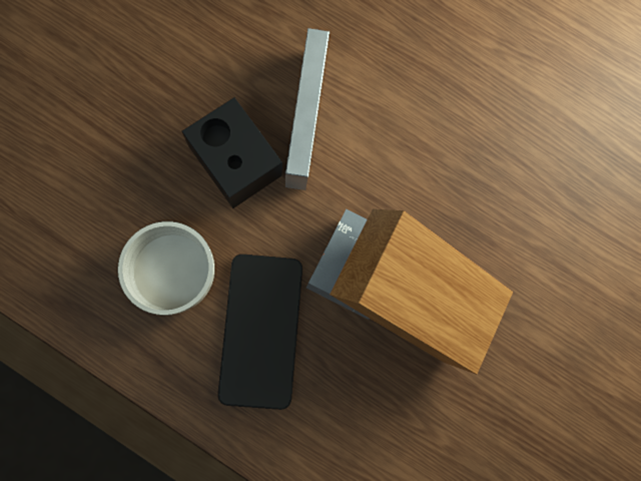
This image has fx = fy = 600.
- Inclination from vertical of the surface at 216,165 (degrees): 90°
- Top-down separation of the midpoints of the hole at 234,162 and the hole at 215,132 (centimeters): 3.6 cm
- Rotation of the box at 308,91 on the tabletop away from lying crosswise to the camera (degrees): 82°
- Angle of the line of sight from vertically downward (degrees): 11°
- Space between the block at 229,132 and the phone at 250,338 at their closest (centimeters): 4.9 cm
